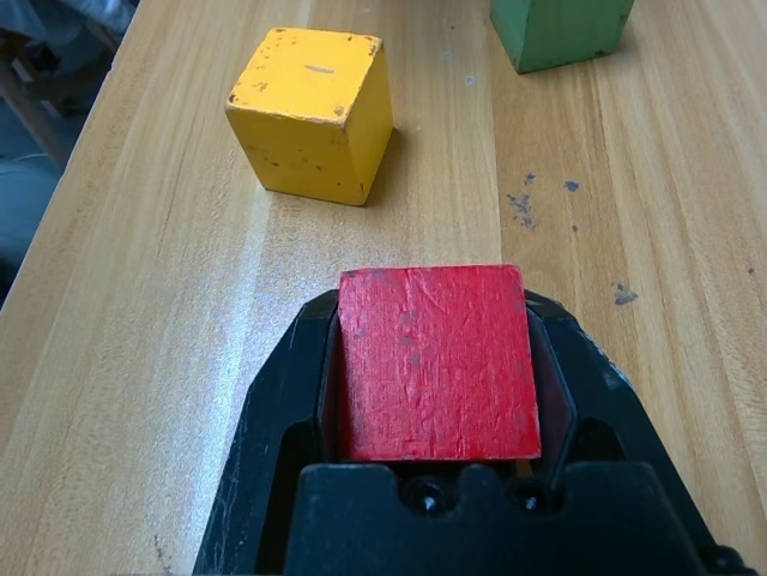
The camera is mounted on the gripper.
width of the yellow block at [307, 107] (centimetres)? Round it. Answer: 6 cm
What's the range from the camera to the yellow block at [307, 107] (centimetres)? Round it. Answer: 14 cm
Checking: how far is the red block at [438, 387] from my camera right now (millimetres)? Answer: 96 mm
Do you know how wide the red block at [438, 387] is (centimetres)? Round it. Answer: 4 cm
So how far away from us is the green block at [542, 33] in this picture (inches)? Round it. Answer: 7 in
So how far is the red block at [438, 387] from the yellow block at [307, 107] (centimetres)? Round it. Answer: 9 cm
